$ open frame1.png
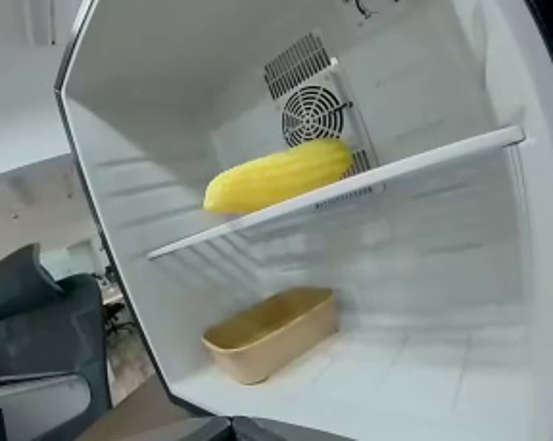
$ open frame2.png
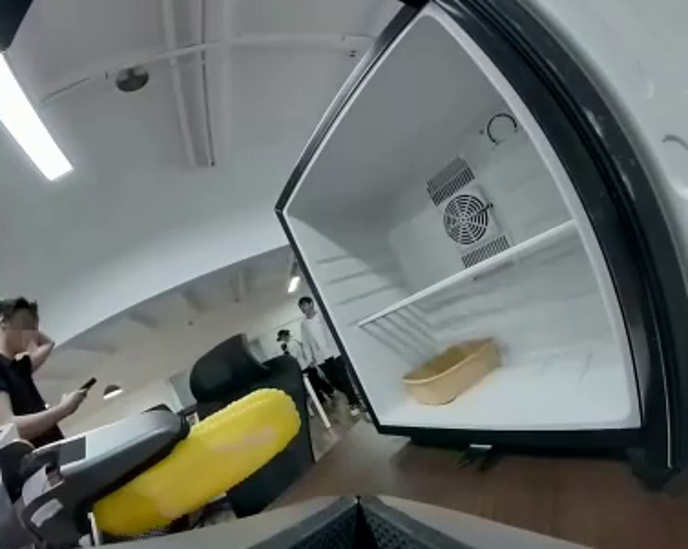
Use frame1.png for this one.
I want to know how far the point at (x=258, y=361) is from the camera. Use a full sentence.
The picture puts the point at (x=258, y=361) at a depth of 28.3 centimetres.
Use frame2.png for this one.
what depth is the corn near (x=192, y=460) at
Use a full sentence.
The corn near (x=192, y=460) is at a depth of 13.0 centimetres.
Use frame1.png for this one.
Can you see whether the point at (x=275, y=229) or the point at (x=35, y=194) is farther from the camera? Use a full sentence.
Measured from the camera, the farther of the point at (x=275, y=229) and the point at (x=35, y=194) is the point at (x=35, y=194).
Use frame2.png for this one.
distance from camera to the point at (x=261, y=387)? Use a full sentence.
The distance between the lens and the point at (x=261, y=387) is 82.6 centimetres.
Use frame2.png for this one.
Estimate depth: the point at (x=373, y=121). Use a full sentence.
As far as I can tell, the point at (x=373, y=121) is 37.2 centimetres from the camera.
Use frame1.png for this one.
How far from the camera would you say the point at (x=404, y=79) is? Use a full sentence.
Measured from the camera, the point at (x=404, y=79) is 28.5 centimetres away.
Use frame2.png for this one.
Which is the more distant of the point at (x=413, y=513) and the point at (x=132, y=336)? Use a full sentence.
Comparing the point at (x=413, y=513) with the point at (x=132, y=336), the object at greater depth is the point at (x=132, y=336).
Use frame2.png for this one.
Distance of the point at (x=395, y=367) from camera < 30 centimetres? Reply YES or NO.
NO
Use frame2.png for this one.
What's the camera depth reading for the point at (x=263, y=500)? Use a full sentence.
The z-distance from the camera to the point at (x=263, y=500) is 72.8 centimetres.
